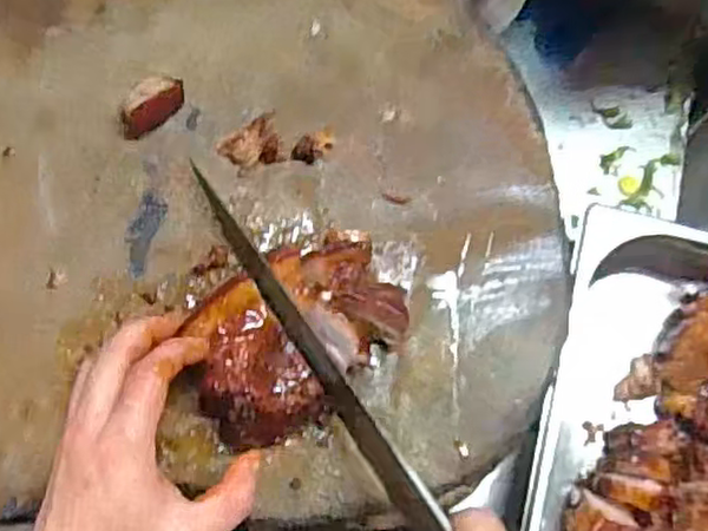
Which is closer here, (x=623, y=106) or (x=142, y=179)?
(x=142, y=179)

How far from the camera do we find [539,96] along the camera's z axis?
2.366ft

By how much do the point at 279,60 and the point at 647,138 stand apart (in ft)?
1.25

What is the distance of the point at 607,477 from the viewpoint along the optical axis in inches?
24.81

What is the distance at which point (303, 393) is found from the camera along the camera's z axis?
1.373 ft

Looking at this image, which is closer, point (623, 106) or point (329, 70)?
point (329, 70)

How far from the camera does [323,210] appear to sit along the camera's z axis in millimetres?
482

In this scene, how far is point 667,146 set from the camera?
0.74 meters

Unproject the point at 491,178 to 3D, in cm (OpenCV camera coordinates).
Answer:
(8.2, -5.1, 49.8)

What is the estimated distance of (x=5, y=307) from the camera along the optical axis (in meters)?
0.45

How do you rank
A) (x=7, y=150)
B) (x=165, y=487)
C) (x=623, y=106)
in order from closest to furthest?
(x=165, y=487), (x=7, y=150), (x=623, y=106)

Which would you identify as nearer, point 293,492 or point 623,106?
point 293,492

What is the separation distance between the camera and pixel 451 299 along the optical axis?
477 mm

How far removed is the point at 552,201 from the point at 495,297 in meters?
0.07

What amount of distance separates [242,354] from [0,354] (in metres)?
0.14

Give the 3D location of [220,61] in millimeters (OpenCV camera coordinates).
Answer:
(-84, -125, 499)

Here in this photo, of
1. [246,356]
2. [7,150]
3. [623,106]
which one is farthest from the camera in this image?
[623,106]

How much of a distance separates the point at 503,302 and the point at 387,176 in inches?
4.05

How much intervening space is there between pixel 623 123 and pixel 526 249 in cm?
30.3

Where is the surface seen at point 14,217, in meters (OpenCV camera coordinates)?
(-0.202, -0.028, 0.462)

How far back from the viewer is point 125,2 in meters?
0.50

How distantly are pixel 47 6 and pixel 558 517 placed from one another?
1.734ft

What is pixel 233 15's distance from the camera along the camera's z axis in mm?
509
